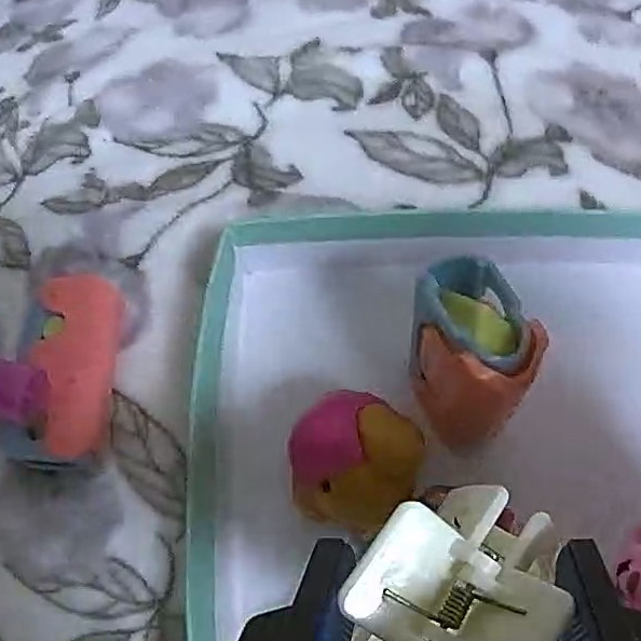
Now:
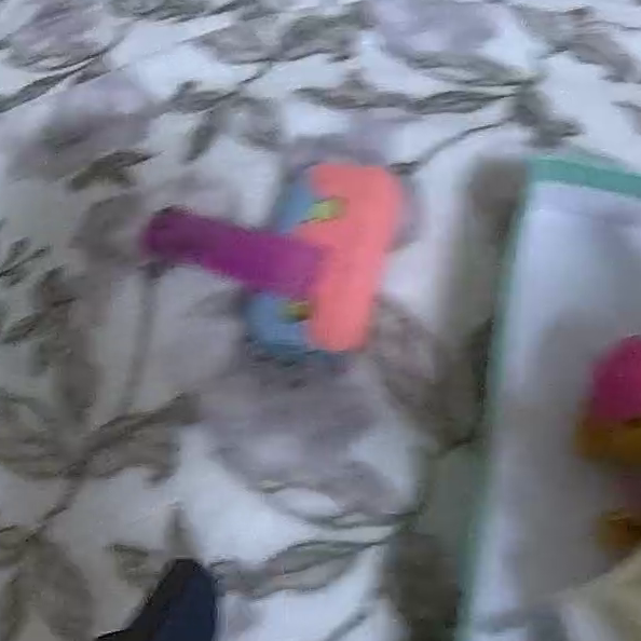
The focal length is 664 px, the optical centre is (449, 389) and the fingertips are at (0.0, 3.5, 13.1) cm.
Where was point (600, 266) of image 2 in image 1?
[331, 314]
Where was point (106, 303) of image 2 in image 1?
out of view
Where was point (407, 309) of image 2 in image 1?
[139, 403]
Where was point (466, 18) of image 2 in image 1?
[188, 87]
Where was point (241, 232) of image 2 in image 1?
out of view
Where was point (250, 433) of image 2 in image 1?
[29, 543]
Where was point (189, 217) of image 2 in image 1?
out of view
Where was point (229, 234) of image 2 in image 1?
out of view
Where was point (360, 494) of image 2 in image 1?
[120, 585]
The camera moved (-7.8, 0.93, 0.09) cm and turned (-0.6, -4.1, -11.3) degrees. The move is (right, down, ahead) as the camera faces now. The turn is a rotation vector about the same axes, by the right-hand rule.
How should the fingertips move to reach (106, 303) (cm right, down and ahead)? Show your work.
Match in image 1: out of view, so can't triangulate
Depth by eye ≈ 21.6 cm
Right of the camera ≈ -12.4 cm
Down from the camera ≈ -3.1 cm
Offset = (right, down, depth) - fingertips = (-12.4, -3.1, 21.6) - (0.0, 3.5, 13.1) = (-12.4, -6.6, 8.5) cm
Between the fingers? no
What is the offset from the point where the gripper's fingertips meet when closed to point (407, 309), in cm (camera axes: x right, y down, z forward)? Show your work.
Match in image 1: (139, 403)
Lens distortion: too large to triangulate
Depth by eye ≈ 22.4 cm
Right of the camera = (x - centre x) · depth / focal length = (407 - 449) · 22.4 / 664 = -1.4 cm
Down from the camera = (y - centre y) · depth / focal length = (309 - 389) · 22.4 / 664 = -2.7 cm
Offset = (right, down, depth) - fingertips = (-1.4, -2.7, 22.4) - (0.0, 3.5, 13.1) = (-1.4, -6.2, 9.3) cm
Between the fingers? no
